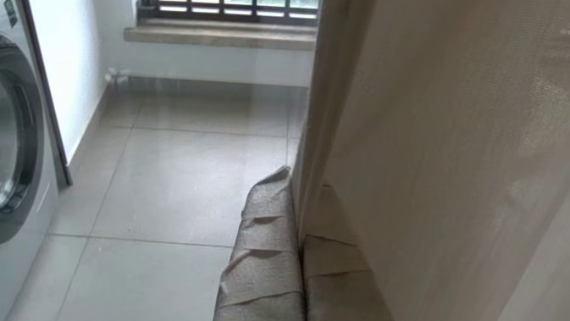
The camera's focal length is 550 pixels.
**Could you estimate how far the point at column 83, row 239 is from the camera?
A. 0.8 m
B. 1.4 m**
B

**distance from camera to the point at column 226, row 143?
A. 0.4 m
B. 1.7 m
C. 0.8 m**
B

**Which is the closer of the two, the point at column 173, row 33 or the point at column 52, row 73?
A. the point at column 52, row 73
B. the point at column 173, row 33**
A

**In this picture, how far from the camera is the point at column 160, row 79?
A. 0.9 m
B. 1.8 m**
B

